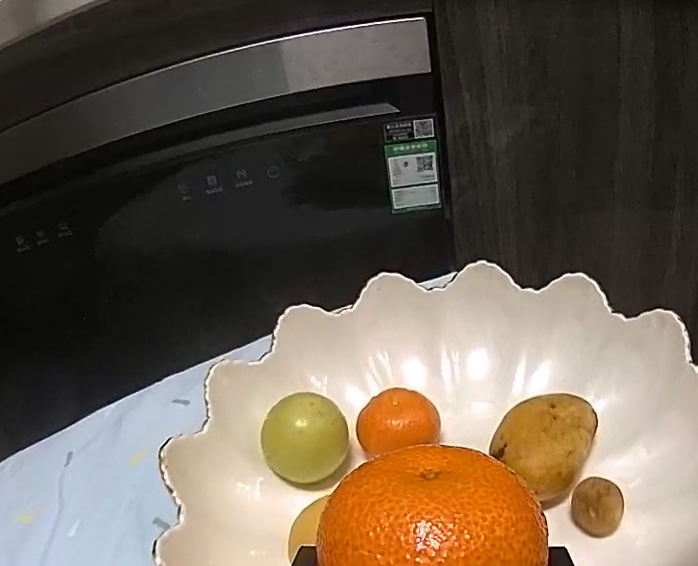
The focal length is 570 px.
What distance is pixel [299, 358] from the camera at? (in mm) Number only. 341
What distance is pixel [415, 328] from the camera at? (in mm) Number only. 359
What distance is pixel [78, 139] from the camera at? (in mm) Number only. 469
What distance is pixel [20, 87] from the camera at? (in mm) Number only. 442
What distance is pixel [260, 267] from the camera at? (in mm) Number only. 543
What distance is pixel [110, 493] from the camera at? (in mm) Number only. 332
